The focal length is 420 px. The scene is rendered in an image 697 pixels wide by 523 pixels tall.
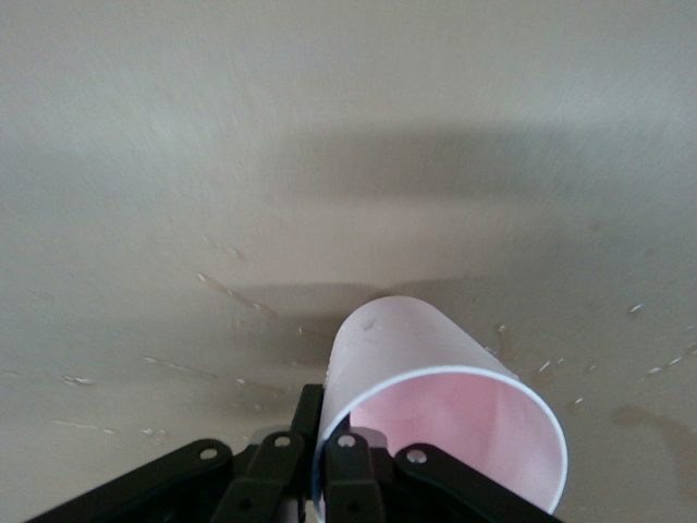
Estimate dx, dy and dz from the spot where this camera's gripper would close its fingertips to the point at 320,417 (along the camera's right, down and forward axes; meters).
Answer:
(0.000, -0.012, -0.024)

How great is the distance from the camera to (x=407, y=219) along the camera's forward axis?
0.687 ft

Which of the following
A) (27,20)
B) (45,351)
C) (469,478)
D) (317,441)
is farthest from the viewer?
(45,351)

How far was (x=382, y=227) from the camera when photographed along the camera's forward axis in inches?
8.27

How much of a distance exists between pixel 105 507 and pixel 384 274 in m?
0.153

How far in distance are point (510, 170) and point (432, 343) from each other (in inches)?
4.30

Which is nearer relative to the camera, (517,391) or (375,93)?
(517,391)

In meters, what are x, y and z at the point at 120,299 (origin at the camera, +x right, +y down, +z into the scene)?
(-0.119, 0.017, 0.216)

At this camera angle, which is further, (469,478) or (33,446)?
(33,446)

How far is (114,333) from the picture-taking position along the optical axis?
0.726ft

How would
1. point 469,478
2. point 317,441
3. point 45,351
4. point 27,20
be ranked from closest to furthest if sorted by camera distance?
point 469,478 < point 317,441 < point 27,20 < point 45,351

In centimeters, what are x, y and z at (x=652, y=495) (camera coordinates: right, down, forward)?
(18.7, 14.2, 26.1)

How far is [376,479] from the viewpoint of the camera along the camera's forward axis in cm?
10.6

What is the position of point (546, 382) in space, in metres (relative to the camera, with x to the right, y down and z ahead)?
(0.110, 0.066, 0.237)

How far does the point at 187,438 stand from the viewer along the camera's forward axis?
240 millimetres

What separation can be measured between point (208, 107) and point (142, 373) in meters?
0.144

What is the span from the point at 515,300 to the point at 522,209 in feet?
0.157

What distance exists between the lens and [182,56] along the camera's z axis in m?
0.186

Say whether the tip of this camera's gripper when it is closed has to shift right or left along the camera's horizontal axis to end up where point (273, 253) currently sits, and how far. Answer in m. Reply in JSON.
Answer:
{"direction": "left", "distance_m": 0.029}

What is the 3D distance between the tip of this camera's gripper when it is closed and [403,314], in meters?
0.055

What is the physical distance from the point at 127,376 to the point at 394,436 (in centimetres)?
14.6

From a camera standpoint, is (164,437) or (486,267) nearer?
(486,267)

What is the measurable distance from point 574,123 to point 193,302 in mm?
208

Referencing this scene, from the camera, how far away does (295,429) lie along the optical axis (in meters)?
0.127

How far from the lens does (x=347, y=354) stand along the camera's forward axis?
6.27 inches

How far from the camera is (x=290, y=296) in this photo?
0.219 m

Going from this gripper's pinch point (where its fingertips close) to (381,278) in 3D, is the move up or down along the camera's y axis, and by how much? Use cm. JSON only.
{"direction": "up", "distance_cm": 5.6}
